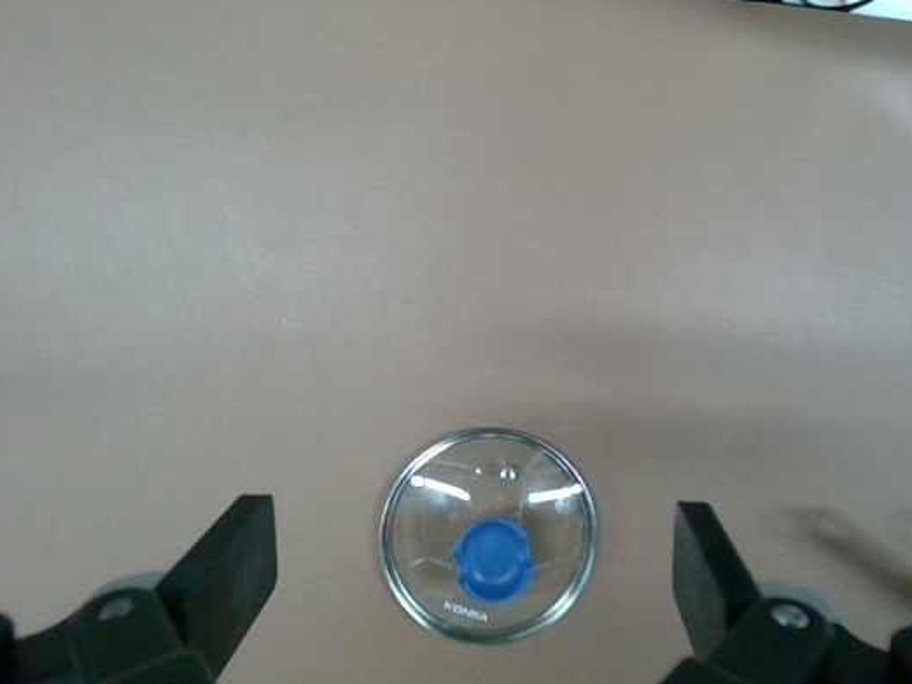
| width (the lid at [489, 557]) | 6.7 inches. |
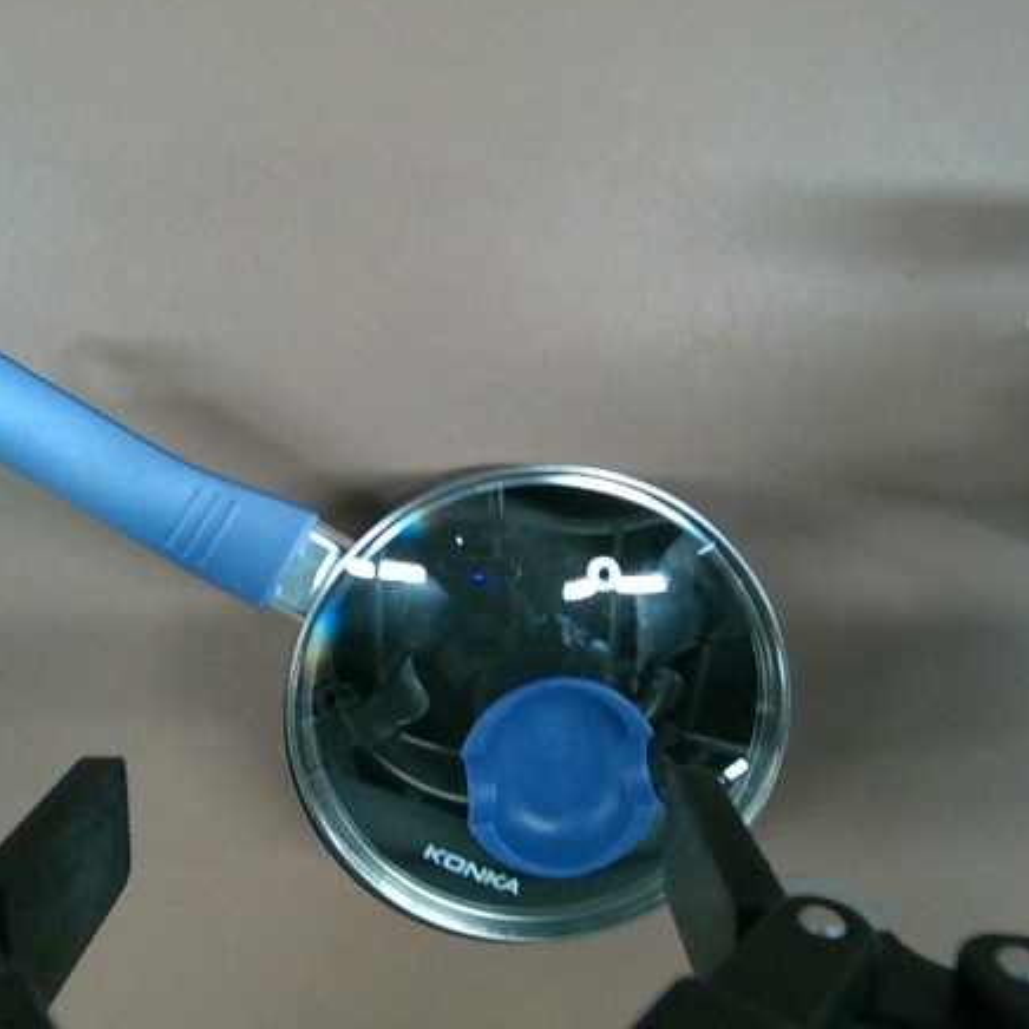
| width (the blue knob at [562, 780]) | 2.1 inches. |
